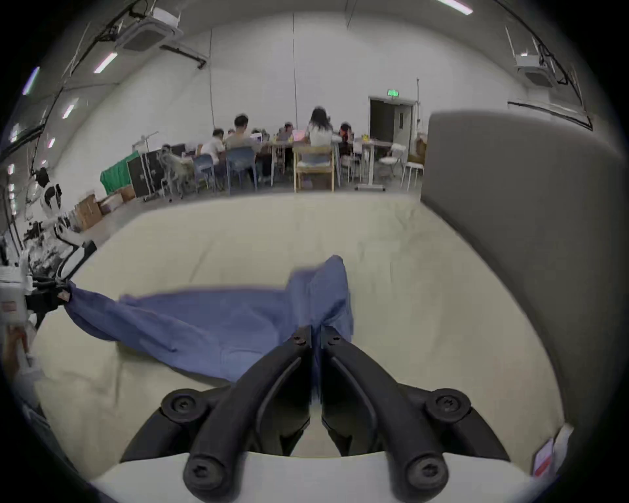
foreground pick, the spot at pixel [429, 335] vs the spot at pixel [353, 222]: The spot at pixel [429, 335].
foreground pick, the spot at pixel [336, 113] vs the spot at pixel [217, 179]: The spot at pixel [217, 179].
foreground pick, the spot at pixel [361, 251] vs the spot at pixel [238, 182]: The spot at pixel [361, 251].
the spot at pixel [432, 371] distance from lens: 23.6 cm.
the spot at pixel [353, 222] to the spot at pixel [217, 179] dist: 319.8 cm.
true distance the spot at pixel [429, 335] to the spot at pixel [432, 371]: 7.7 cm.
